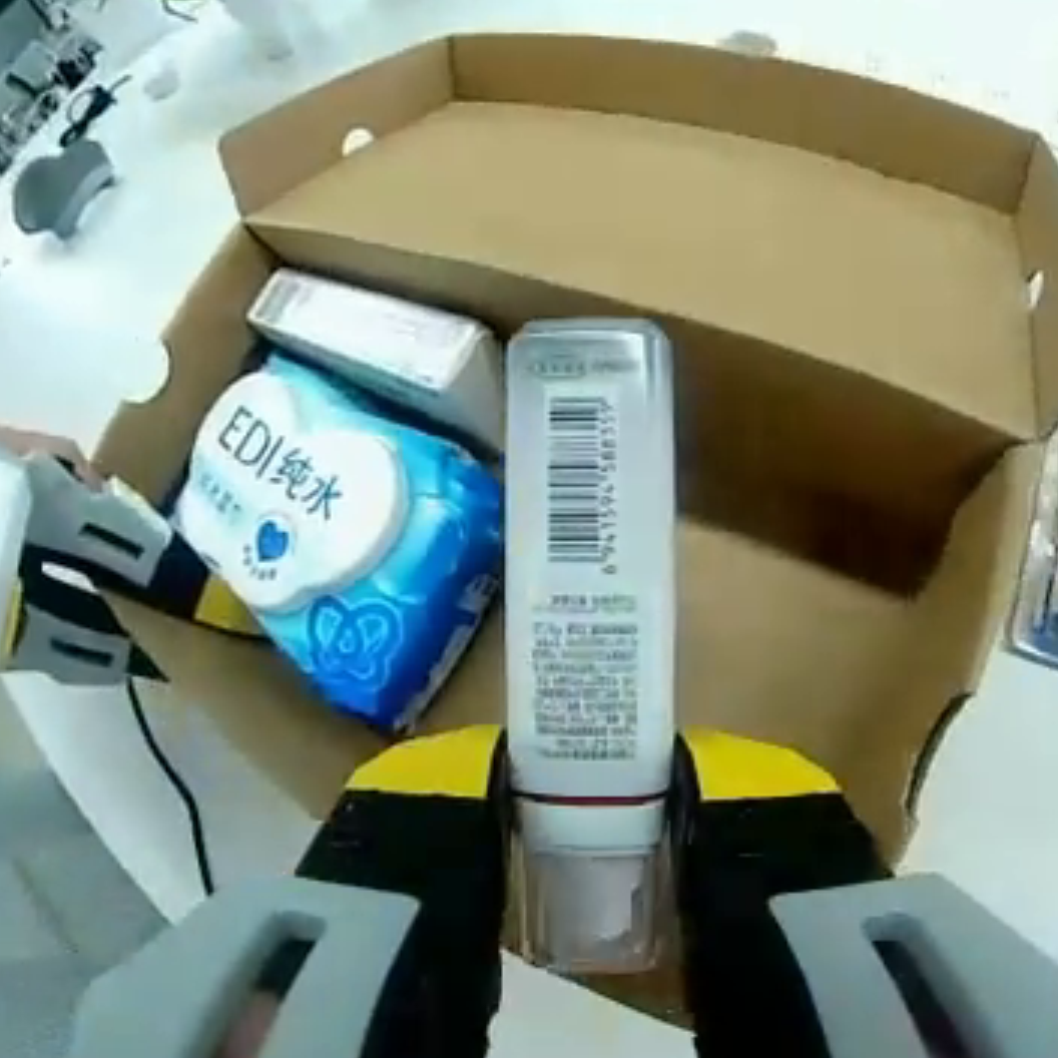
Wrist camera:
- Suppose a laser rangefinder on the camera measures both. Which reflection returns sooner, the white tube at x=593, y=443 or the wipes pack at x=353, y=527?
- the white tube
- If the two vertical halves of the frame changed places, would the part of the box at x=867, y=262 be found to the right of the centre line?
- no
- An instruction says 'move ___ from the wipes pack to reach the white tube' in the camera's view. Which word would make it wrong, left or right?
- left
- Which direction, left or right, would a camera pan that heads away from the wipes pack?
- right
